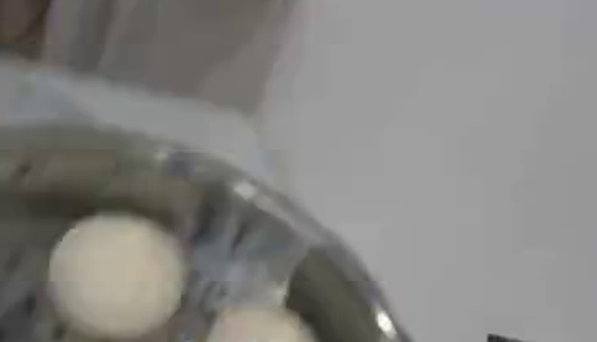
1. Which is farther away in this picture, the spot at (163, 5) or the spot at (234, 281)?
the spot at (163, 5)
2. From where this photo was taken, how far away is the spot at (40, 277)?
321 millimetres
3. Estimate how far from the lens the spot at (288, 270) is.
357 millimetres
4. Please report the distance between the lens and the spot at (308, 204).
741 millimetres
